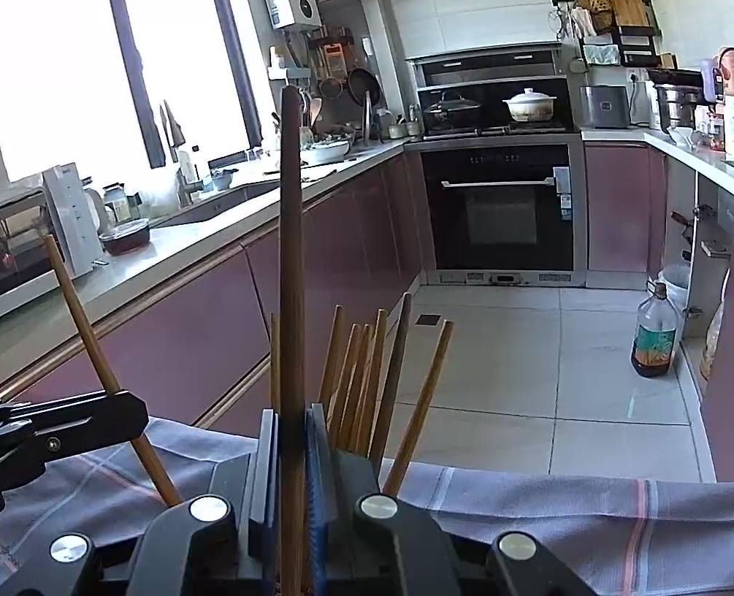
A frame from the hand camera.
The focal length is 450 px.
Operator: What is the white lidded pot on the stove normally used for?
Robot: cooking food
Operator: How far away does the spot at pixel (x=102, y=58) sit from the point where this was shot? No need to be exact.
Robot: 1.3 m
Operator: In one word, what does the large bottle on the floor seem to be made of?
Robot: plastic
Operator: Which is the far one, the spot at pixel (x=486, y=430) or the spot located at (x=288, y=260)?
Robot: The spot at pixel (x=486, y=430)
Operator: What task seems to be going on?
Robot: The gripper is handling chopsticks, perhaps picking them up or putting them away.
